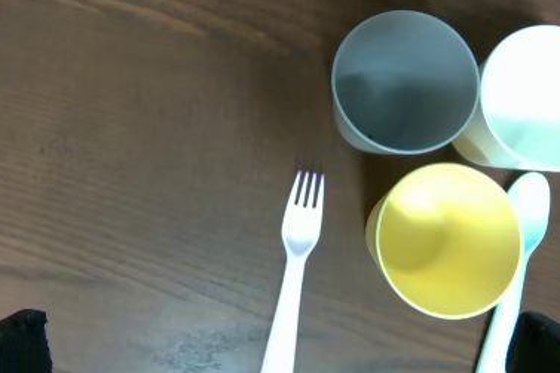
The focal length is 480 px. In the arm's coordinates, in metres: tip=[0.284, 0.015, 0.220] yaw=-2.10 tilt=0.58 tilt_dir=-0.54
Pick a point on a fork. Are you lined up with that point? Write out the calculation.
Fork: pixel (303, 210)
Spot straight below the gripper: (269, 258)
Gap right in the picture ~ 0.022 m
Gap up in the picture ~ 0.033 m
Picture right, in the arm's axes = (cos(yaw), sin(yaw)) = (cos(-2.10), sin(-2.10)) = (-0.505, -0.863)
Picture up, in the arm's axes = (-sin(yaw), cos(yaw)) = (0.863, -0.505)
Move = gap right * picture right + gap up * picture up = 0.022 * (-0.505, -0.863) + 0.033 * (0.863, -0.505) = (0.017, -0.036) m
Goal = tip + move = (0.284, 0.015) + (0.017, -0.036) = (0.301, -0.021) m
Length of the move = sqrt(0.017**2 + (-0.036)**2) = 0.040 m
Lined up (within 0.02 m)? 0.040 >= 0.02, so no
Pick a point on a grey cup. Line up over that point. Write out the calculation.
Grey cup: pixel (406, 76)
Spot straight below the gripper: (269, 258)
Gap right in the picture ~ 0.088 m
Gap up in the picture ~ 0.120 m
Picture right, in the arm's axes = (cos(yaw), sin(yaw)) = (cos(-2.10), sin(-2.10)) = (-0.505, -0.863)
Picture up, in the arm's axes = (-sin(yaw), cos(yaw)) = (0.863, -0.505)
Move = gap right * picture right + gap up * picture up = 0.088 * (-0.505, -0.863) + 0.120 * (0.863, -0.505) = (0.059, -0.137) m
Goal = tip + move = (0.284, 0.015) + (0.059, -0.137) = (0.343, -0.122) m
Length of the move = sqrt(0.059**2 + (-0.137)**2) = 0.149 m
Already lined up (within 0.02 m)? 0.149 >= 0.02, so no
